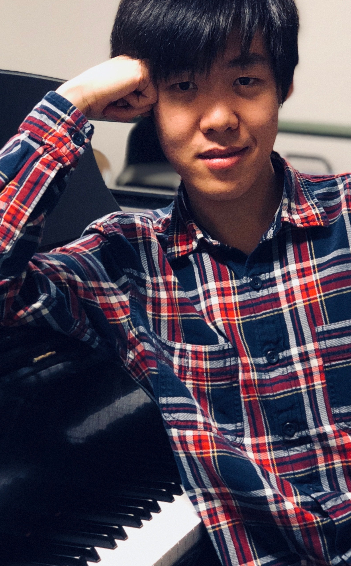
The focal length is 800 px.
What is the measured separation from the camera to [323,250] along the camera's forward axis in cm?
114

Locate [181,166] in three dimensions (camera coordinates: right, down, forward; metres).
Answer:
(0.01, -0.16, 1.11)

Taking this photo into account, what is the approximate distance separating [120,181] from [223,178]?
6.14 feet

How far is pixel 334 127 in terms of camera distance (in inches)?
164

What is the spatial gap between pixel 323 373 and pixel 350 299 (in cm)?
11

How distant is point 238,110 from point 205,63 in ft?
0.24

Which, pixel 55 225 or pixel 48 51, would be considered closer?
pixel 55 225

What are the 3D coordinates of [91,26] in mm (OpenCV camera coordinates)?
(-460, -1406, 4448)

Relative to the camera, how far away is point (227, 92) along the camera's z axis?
3.52 ft

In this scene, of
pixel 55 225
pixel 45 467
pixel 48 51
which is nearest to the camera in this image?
pixel 45 467

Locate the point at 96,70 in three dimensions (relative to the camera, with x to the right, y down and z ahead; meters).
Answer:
(-0.11, -0.30, 1.13)

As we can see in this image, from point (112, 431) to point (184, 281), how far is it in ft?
0.83

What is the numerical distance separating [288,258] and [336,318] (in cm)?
11

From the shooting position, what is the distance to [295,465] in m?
1.09

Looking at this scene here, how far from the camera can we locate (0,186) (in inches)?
42.3

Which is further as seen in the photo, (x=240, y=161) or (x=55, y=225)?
(x=55, y=225)

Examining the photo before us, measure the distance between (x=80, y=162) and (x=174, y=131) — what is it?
2.13 feet

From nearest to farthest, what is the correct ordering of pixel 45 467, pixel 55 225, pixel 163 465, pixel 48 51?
1. pixel 45 467
2. pixel 163 465
3. pixel 55 225
4. pixel 48 51

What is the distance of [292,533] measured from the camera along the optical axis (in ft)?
3.40

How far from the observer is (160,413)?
1.22m

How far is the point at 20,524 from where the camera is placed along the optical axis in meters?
1.01

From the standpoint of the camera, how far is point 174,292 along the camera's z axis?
1150 millimetres

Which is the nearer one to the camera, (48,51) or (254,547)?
(254,547)
